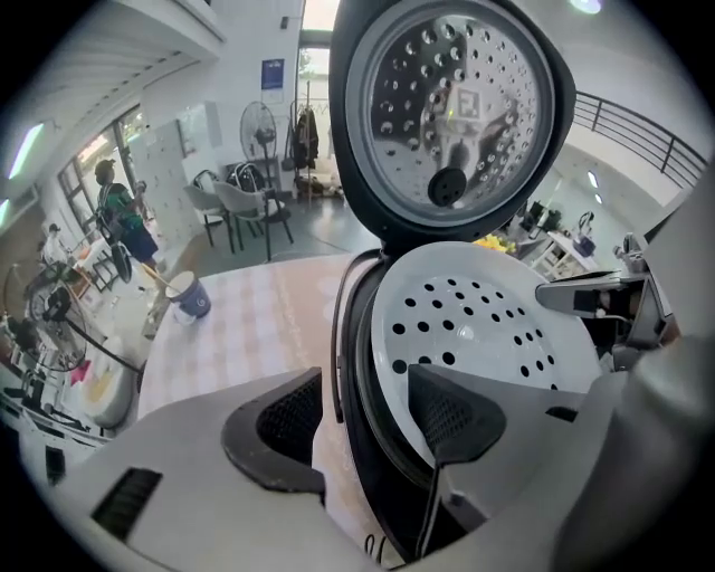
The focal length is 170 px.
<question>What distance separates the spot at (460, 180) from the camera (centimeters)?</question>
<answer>15.0 centimeters, roughly.</answer>
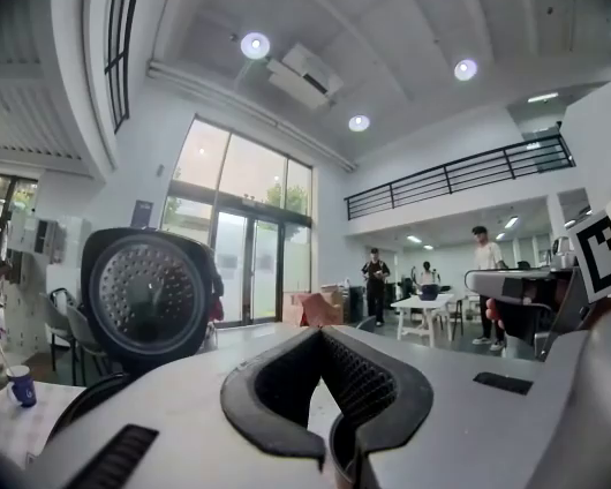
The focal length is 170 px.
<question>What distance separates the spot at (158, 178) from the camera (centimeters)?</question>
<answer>247.9 centimeters, roughly.</answer>
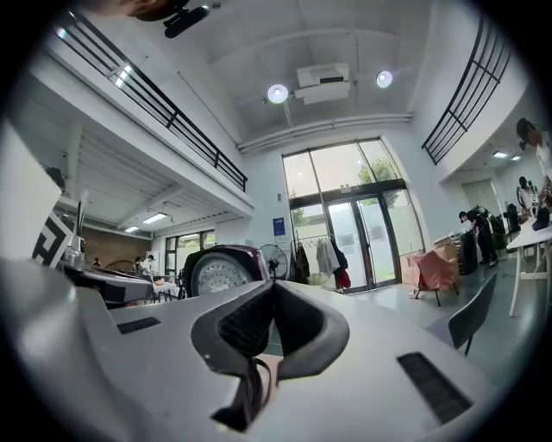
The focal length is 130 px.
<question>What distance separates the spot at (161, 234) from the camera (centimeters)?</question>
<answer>485.4 centimeters, roughly.</answer>
